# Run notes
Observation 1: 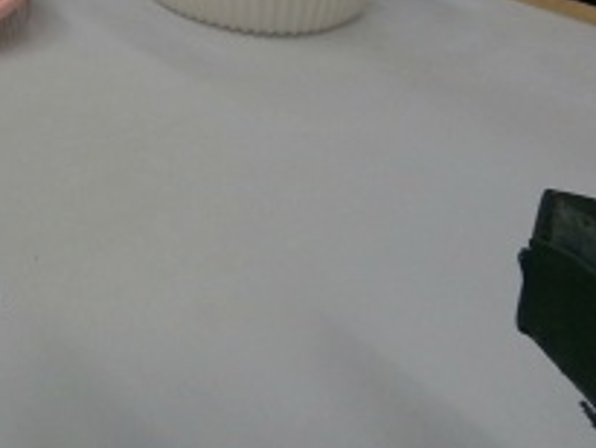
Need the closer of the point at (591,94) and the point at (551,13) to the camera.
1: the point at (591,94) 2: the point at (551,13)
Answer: 1
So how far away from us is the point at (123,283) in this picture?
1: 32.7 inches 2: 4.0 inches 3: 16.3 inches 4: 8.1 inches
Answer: 4
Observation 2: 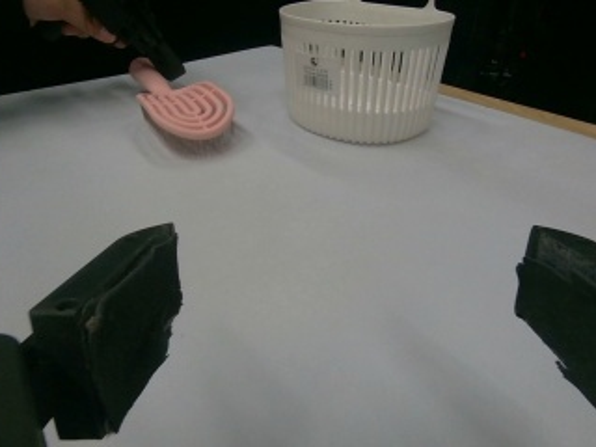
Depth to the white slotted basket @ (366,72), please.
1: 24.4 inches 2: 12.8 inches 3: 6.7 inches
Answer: 2
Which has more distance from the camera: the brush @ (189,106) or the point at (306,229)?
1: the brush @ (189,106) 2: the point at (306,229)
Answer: 1
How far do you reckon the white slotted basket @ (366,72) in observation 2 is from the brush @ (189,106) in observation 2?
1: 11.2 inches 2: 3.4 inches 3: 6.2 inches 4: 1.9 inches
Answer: 3
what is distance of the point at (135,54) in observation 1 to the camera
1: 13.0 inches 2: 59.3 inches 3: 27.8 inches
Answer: 1
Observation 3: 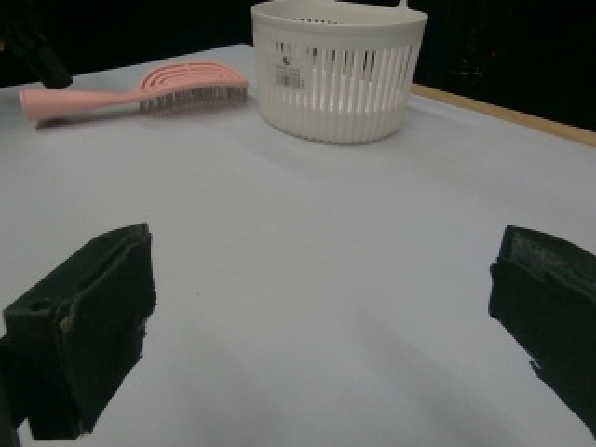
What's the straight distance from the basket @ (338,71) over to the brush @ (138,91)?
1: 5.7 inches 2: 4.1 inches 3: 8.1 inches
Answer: 3
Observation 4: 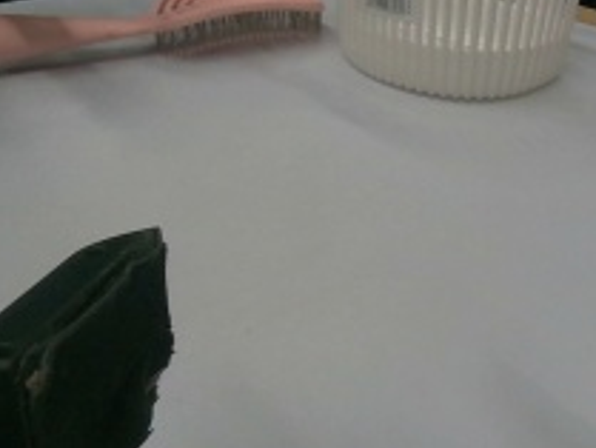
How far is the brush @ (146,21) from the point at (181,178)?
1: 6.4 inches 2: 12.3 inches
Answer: 1
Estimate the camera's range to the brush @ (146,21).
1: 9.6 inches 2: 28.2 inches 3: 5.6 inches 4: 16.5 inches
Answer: 4
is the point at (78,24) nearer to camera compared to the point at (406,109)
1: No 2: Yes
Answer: 1
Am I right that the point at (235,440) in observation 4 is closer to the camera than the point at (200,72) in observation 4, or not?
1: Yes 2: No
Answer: 1
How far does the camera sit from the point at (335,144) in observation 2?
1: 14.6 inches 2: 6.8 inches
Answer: 1
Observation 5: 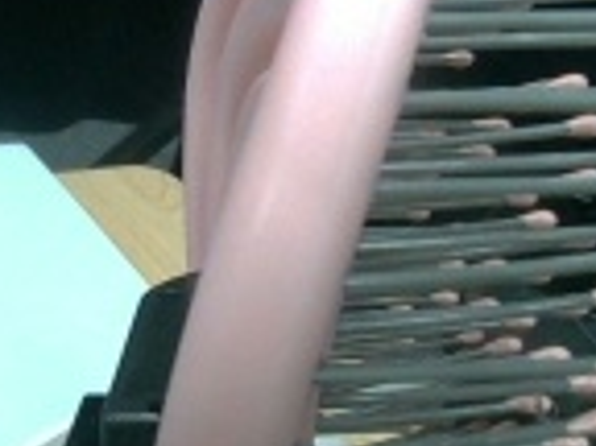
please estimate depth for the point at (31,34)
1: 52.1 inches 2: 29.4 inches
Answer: 1
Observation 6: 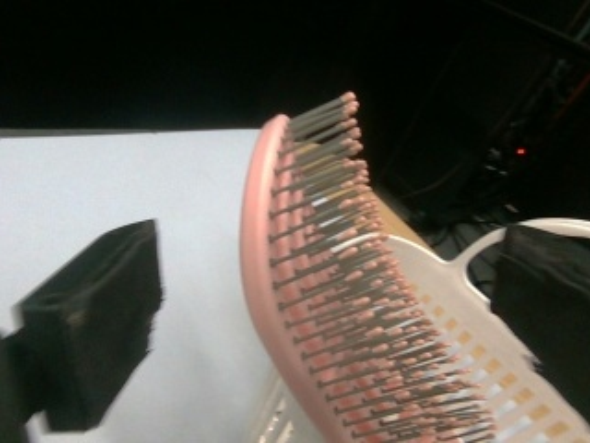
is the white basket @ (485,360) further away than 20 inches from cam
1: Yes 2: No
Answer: 2
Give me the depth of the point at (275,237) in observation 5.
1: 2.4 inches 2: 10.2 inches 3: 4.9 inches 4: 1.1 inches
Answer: 1
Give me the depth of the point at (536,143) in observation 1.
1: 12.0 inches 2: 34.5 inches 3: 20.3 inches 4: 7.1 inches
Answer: 1
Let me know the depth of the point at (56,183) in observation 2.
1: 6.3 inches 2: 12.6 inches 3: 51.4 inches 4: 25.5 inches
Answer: 2
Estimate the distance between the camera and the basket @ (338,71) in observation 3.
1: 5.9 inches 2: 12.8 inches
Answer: 2
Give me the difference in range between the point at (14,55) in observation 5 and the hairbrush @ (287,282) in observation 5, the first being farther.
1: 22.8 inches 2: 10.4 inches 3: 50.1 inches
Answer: 3
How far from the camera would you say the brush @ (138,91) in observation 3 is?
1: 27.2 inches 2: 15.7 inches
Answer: 2
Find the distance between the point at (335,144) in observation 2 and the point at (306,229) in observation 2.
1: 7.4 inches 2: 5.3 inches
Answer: 2
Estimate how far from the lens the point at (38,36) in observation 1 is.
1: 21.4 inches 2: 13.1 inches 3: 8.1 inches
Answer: 2
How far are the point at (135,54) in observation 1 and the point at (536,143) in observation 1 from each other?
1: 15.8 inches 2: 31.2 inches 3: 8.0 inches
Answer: 3
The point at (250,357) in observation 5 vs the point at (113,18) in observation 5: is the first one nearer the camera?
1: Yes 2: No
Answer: 1
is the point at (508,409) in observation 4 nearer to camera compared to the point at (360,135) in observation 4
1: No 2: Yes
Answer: 2
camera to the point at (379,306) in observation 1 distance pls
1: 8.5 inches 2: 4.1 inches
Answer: 1
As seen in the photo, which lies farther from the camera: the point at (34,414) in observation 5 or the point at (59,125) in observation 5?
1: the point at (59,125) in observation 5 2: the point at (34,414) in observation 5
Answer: 1
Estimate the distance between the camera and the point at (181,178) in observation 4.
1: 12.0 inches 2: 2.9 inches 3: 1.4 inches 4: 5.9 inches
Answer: 1
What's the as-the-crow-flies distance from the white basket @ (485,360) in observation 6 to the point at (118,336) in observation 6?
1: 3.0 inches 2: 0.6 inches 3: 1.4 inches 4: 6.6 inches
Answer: 4
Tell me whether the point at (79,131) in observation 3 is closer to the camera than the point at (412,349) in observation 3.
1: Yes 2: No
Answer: 2
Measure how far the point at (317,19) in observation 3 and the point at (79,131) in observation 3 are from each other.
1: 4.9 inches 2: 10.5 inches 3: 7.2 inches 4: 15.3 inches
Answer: 2
